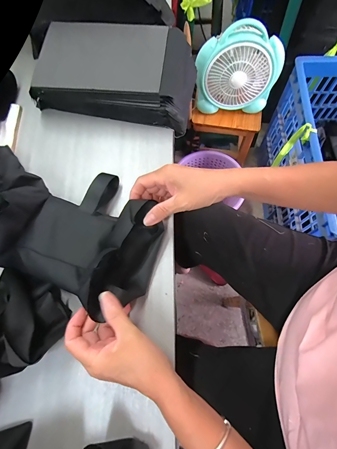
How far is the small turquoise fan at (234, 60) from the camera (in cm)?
74.8
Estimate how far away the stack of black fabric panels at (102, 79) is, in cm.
47.5
